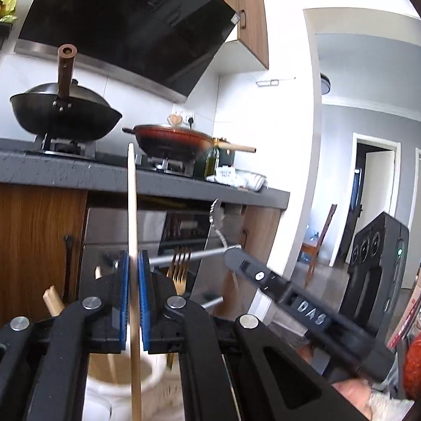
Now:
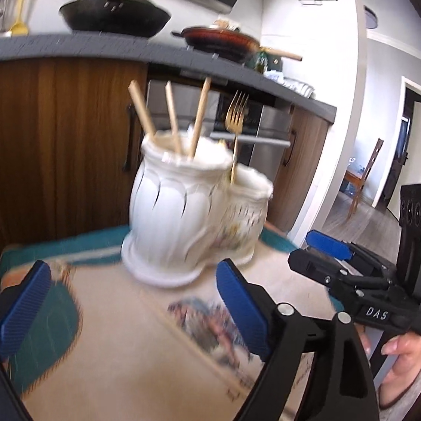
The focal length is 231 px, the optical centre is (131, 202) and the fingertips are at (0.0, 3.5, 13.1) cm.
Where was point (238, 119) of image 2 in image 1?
[179, 276]
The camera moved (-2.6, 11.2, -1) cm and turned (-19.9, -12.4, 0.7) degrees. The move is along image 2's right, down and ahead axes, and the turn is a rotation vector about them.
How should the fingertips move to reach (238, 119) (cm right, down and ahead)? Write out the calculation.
Match in image 1: (179, 276)
Lens distortion: too large to triangulate
Estimated depth: about 28.5 cm
Right of the camera: about 15.2 cm
Down from the camera: about -11.8 cm
Offset = (right, down, depth) - fingertips = (15.2, -11.8, 28.5) - (0.0, 3.5, 13.1) = (15.2, -15.3, 15.4) cm
Between the fingers? no
